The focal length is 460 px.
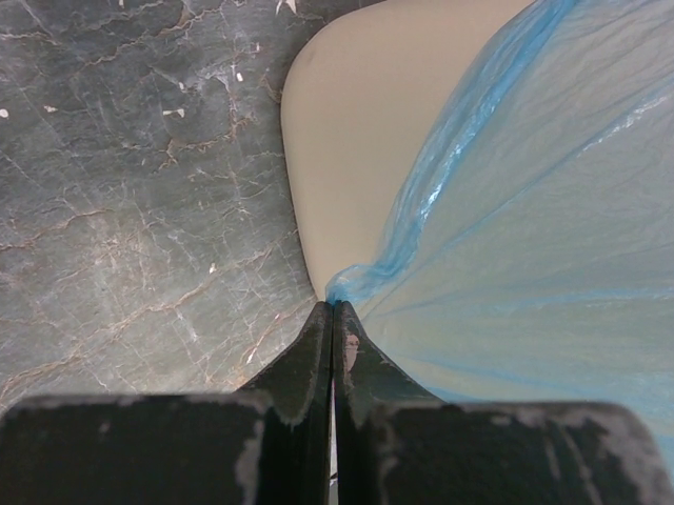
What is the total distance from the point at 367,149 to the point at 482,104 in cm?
5.9

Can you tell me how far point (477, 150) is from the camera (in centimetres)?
22.1

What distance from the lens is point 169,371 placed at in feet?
0.731

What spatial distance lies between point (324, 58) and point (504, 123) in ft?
0.300

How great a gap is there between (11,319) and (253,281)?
0.107 metres

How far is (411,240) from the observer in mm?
232

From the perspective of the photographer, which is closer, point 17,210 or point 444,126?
point 17,210

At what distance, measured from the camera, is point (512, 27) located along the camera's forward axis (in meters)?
0.204

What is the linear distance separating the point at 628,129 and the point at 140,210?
0.217 meters

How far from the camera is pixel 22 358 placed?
174 millimetres

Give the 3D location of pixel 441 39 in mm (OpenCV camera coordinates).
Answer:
(48, -99, 209)

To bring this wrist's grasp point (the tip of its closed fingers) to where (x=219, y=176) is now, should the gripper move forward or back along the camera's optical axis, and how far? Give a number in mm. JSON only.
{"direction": "forward", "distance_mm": 58}

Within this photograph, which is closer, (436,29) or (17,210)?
(17,210)

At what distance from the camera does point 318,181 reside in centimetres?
23.2

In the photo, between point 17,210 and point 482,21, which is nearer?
point 17,210

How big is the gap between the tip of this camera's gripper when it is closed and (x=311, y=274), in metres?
0.116

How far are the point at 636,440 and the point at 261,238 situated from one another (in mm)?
214

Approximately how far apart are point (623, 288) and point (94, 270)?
0.770 ft

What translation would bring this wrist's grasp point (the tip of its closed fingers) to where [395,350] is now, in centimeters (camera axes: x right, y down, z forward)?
(3.2, 3.3, 8.9)

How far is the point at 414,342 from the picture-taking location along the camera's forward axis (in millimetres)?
240

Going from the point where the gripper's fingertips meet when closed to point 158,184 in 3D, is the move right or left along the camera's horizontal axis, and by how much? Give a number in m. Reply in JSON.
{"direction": "left", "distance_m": 0.073}

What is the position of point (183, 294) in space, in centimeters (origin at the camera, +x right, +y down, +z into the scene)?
(-7.2, 2.0, 21.4)

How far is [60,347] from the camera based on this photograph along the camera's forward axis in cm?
18.3

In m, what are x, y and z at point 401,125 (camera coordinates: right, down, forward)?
(0.031, -0.061, 0.220)

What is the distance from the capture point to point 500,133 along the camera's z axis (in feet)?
0.714
